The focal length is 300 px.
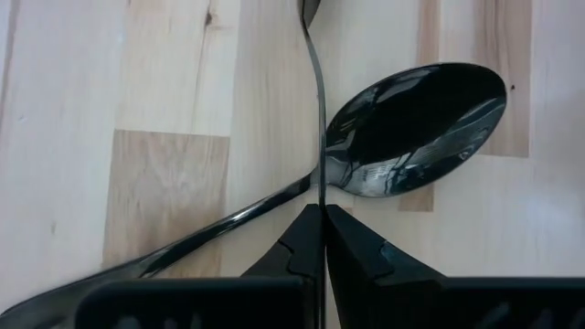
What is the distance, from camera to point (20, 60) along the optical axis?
110 millimetres

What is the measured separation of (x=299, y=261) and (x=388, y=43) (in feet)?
0.313

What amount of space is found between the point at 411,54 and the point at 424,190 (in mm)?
55

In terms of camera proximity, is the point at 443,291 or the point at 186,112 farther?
the point at 186,112

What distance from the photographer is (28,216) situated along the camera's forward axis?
0.358 ft

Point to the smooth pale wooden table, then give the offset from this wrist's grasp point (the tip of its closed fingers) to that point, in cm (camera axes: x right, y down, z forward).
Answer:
(174,100), offset (-5.7, -4.5, 0.4)

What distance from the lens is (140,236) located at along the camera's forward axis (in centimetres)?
11.1

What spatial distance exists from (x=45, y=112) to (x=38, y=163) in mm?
19

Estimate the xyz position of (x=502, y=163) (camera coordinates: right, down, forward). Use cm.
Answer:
(8.4, -0.2, 12.0)

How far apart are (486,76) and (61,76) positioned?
0.159m

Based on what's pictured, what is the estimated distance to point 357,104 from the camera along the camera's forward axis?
0.112 meters

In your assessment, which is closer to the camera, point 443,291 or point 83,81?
point 443,291

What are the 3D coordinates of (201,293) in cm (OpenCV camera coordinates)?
(-1.1, 1.5, 3.5)

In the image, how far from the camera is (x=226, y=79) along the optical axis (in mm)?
114

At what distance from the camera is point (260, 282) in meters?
0.035

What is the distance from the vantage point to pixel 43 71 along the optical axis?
4.35 inches

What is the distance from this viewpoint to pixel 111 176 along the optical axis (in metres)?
0.111
